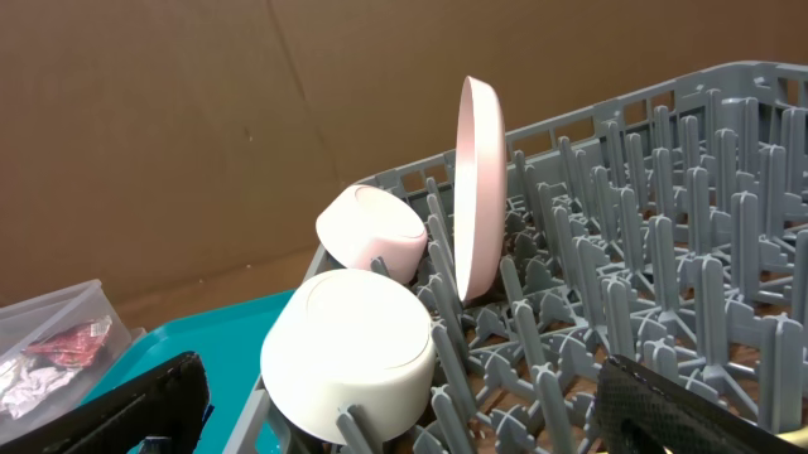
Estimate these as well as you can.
Distance from the end of the fingers to the glossy white bowl at pixel <349, 348>, please. Answer in inches. Just the number.
Answer:
5.8
Would the gripper have to move left or right to meet the grey dish rack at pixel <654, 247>?
Answer:
right
